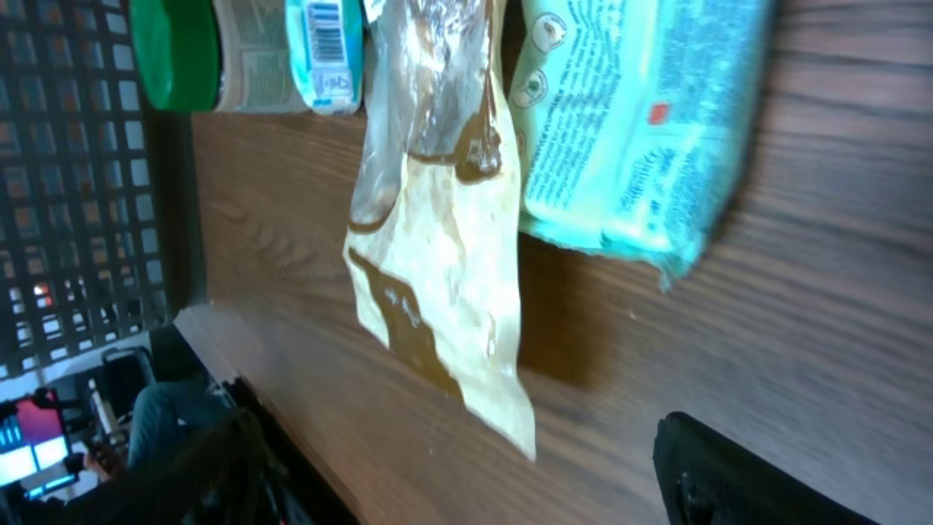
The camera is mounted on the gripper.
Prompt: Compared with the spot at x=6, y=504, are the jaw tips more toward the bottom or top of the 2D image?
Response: top

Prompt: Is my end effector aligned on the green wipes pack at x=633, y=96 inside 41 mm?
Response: no

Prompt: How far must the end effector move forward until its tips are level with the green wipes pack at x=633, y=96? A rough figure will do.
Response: 6 cm

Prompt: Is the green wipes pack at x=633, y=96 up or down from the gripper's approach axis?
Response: up

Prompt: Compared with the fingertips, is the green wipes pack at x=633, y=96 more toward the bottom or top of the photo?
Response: top

